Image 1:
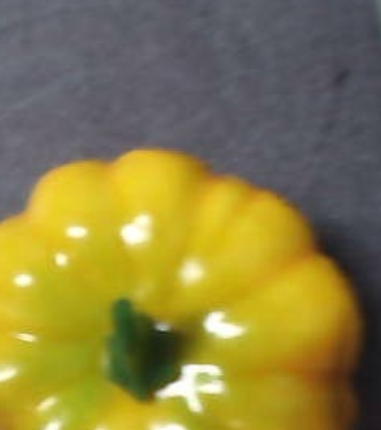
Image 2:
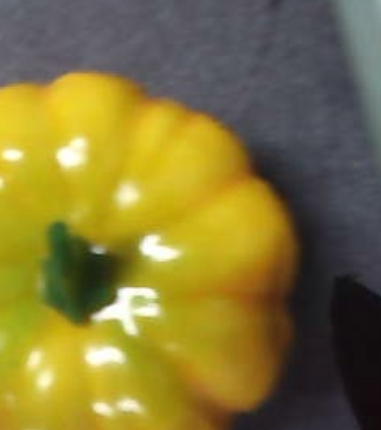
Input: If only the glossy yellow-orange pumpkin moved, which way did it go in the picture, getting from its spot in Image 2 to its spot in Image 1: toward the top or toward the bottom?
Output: toward the bottom
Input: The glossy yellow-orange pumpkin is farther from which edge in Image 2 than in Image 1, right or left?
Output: right
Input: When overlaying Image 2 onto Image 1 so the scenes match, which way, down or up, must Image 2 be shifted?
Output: down
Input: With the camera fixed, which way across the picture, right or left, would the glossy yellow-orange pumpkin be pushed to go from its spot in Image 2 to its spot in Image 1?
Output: right
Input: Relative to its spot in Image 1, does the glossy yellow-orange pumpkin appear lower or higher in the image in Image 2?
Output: higher
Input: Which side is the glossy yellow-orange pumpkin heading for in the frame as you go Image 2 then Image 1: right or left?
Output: right
